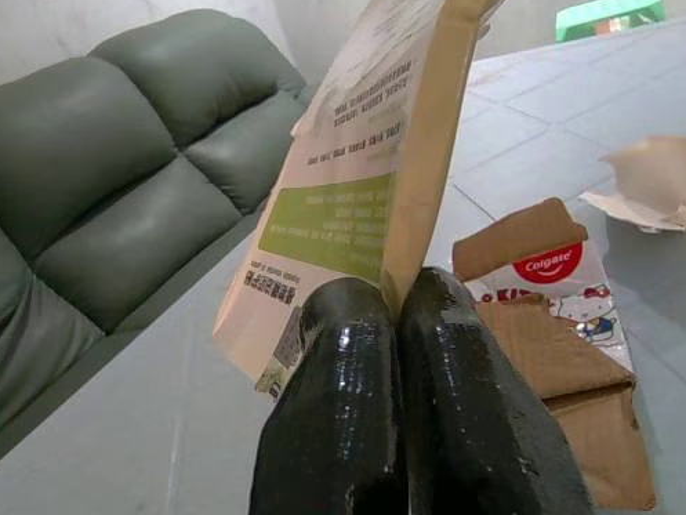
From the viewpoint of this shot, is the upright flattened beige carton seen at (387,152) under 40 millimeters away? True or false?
False
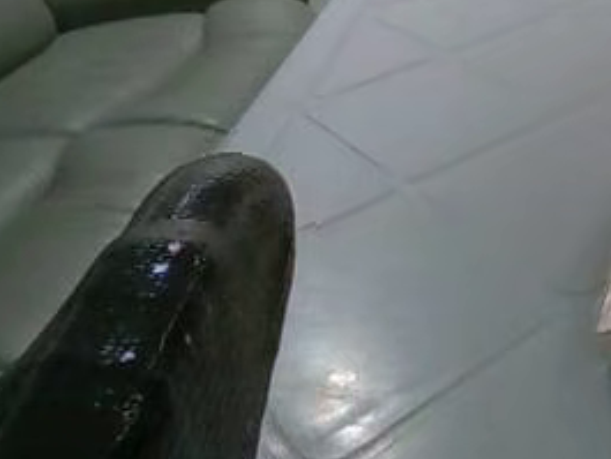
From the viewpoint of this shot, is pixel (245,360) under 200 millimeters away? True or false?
True
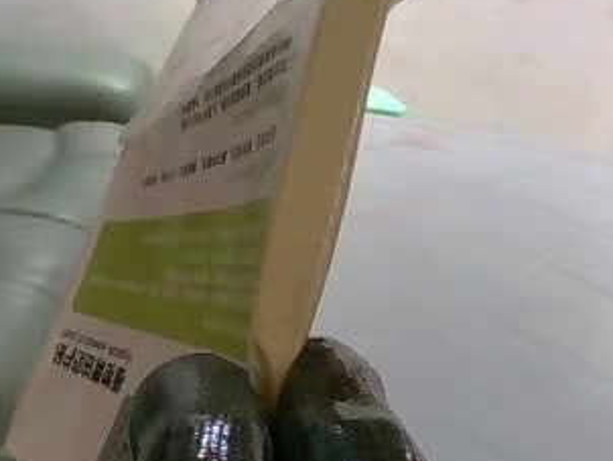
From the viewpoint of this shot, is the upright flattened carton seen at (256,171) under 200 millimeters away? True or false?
True
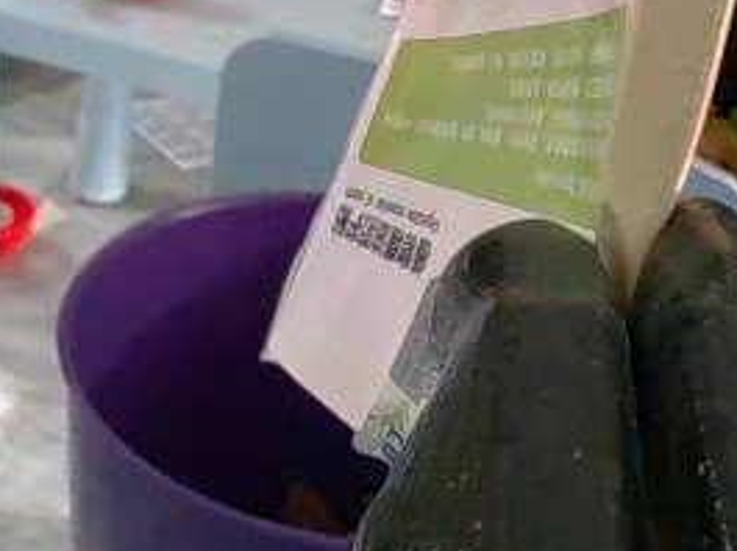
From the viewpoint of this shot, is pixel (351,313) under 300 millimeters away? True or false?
True
